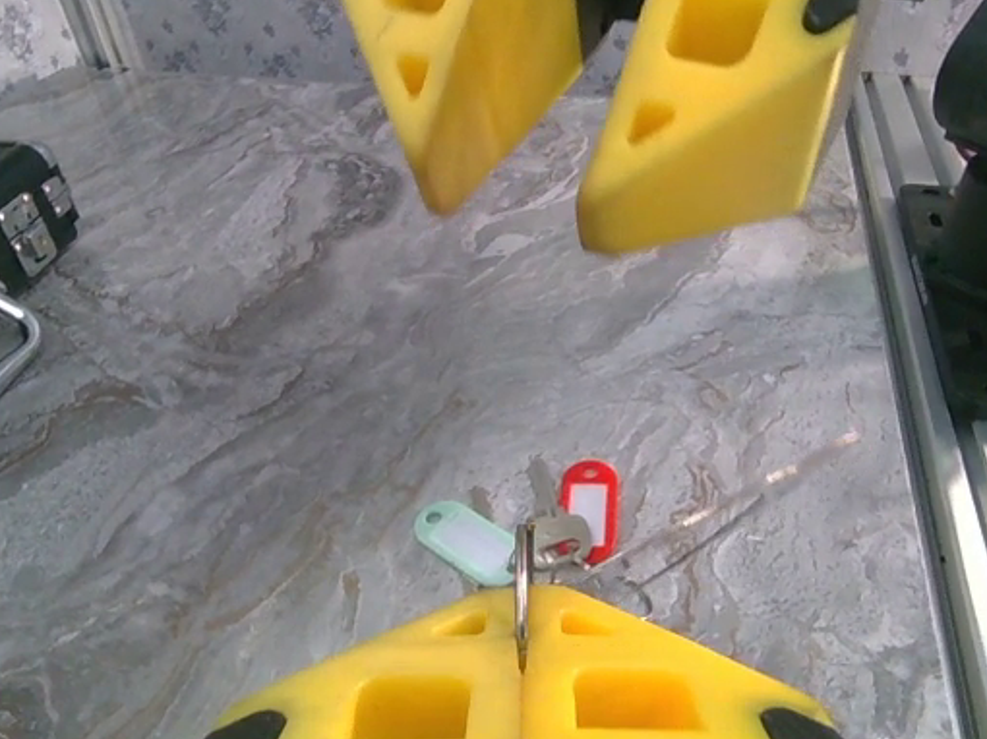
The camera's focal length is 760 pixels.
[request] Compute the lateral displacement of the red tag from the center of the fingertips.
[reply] right 1.2 inches
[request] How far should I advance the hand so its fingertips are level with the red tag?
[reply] 7.1 inches
